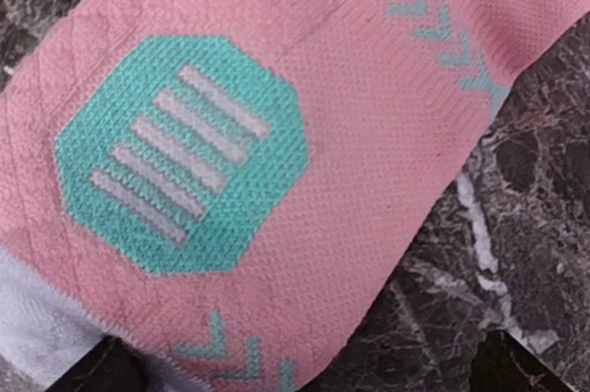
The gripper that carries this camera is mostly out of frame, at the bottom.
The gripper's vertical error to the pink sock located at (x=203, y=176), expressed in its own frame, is 1.9 in up.
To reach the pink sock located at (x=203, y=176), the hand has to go left.
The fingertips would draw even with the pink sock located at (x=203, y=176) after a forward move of 0.5 in.
